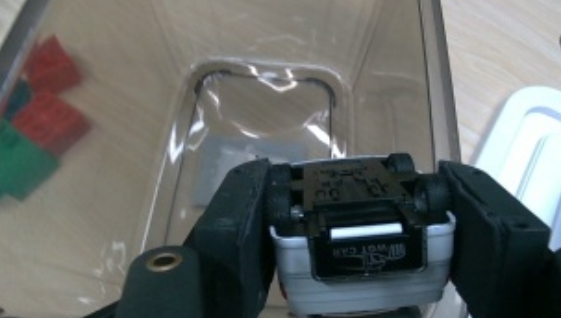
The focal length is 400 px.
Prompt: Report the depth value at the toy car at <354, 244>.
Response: Depth: 7.8 centimetres.

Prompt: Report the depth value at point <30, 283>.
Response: Depth: 17.0 centimetres.

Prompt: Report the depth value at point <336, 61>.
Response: Depth: 30.9 centimetres.

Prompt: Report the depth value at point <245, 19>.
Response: Depth: 28.9 centimetres.

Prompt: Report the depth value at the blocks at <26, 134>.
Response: Depth: 16.2 centimetres.

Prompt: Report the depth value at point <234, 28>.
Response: Depth: 30.0 centimetres.

